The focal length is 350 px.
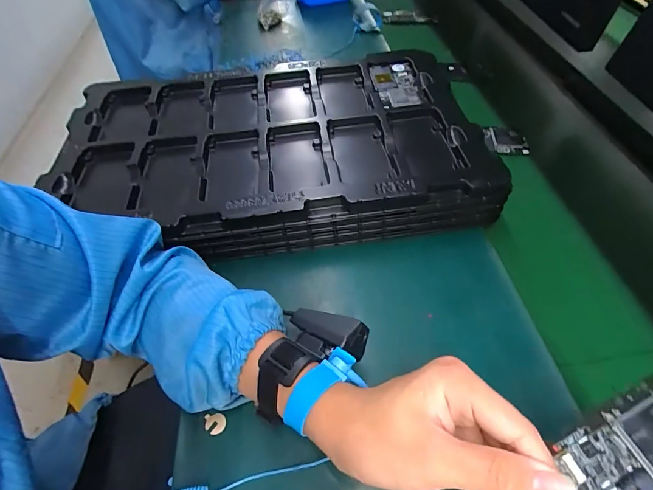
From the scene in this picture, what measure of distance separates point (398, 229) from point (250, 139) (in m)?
0.24

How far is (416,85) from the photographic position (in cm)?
53.2

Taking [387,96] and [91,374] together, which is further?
[91,374]

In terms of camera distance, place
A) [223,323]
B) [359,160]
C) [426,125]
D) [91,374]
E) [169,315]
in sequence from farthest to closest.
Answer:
[91,374], [426,125], [359,160], [169,315], [223,323]

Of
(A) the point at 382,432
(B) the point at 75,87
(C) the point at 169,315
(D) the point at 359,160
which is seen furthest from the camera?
(B) the point at 75,87

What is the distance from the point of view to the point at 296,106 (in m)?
0.56

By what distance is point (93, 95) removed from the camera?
1.792ft

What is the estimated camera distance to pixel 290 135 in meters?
0.49

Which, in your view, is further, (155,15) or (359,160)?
(155,15)

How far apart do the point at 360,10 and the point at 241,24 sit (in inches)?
10.32

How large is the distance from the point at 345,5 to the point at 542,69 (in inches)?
18.07

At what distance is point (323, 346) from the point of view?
0.29m

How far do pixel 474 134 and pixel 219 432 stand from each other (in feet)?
1.46

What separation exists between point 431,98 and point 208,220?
1.132 ft

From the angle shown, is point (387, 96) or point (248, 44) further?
point (248, 44)

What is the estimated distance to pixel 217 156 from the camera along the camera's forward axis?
1.569ft

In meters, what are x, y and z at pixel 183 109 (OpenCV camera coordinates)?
(-0.216, -0.204, 0.529)

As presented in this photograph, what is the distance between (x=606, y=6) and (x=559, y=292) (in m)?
0.49

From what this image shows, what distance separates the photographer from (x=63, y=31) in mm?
1035

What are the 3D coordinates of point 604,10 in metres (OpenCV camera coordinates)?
(0.475, -0.400, 0.597)

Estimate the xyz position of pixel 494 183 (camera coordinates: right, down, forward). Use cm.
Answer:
(18.6, -6.9, 38.9)

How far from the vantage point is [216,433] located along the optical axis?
31.6cm

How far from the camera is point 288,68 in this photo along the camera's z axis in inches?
22.32
